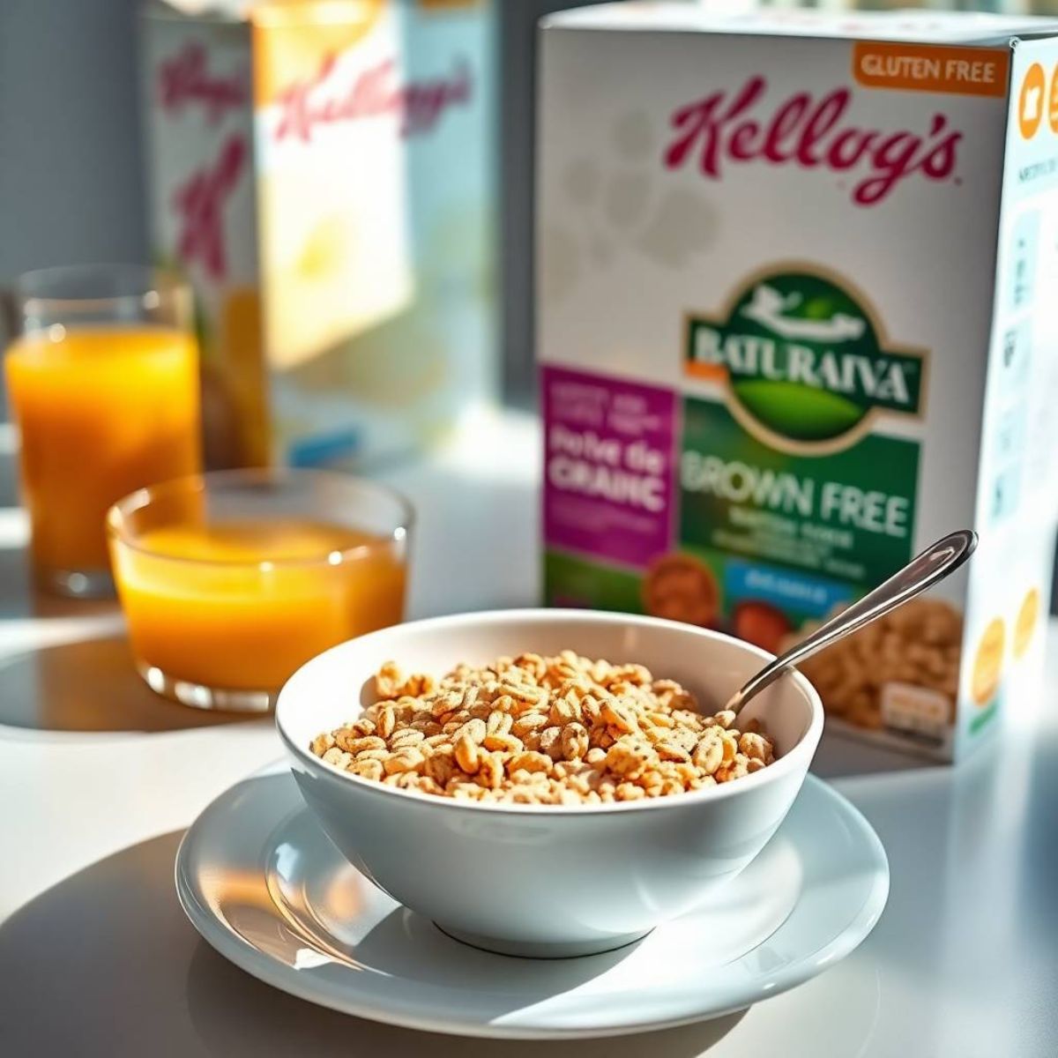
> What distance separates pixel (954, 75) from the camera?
approximately 77.7 cm
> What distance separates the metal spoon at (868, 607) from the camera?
approximately 74.4 cm
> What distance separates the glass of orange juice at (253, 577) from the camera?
approximately 86.1 cm
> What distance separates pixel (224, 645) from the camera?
approximately 87.1 cm
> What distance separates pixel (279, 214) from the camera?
approximately 105.7 cm
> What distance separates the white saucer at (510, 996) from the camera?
approximately 64.9 cm
